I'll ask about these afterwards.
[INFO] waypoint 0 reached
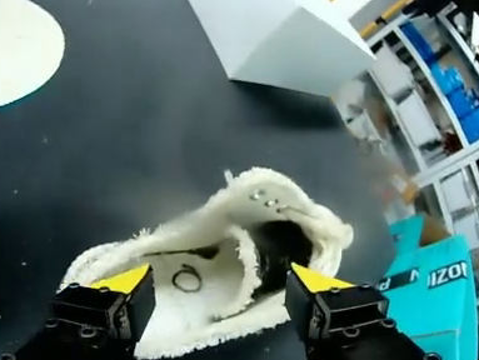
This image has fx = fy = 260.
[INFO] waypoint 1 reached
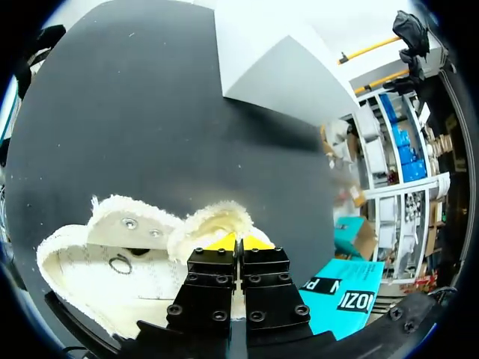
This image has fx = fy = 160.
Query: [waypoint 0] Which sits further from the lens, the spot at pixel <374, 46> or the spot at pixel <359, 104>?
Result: the spot at pixel <359, 104>
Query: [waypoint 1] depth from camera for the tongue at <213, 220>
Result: ~11.2 centimeters
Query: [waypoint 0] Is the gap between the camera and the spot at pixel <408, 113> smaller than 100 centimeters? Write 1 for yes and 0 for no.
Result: 0
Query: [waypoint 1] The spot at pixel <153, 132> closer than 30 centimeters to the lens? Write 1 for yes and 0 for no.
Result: 1
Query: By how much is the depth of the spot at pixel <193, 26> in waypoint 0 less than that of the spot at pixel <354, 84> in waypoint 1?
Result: 100.0 centimeters
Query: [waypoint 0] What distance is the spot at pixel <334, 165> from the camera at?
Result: ~42.2 centimeters
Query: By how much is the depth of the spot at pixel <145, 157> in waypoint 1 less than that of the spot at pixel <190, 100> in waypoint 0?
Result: 12.9 centimeters
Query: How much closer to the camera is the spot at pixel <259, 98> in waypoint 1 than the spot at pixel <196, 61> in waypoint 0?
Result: 7.4 centimeters
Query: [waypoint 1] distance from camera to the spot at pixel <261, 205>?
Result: ~23.0 centimeters
